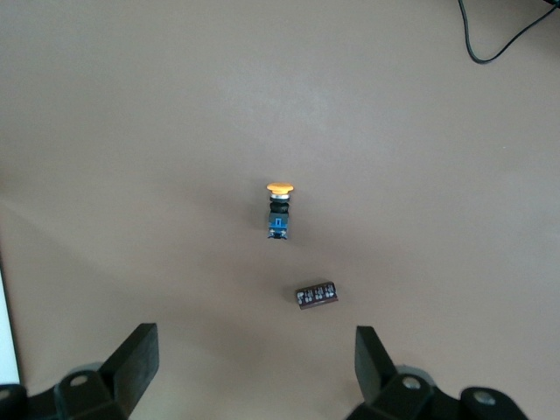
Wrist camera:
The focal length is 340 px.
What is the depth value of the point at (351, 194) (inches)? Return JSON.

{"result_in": 20.6}

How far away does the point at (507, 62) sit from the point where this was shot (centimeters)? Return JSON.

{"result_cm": 48.5}

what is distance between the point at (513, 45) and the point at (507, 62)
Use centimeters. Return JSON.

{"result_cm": 2.3}

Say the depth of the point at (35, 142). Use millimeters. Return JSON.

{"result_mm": 525}

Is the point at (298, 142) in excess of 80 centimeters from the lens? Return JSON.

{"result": false}

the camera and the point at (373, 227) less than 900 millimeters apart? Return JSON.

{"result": true}

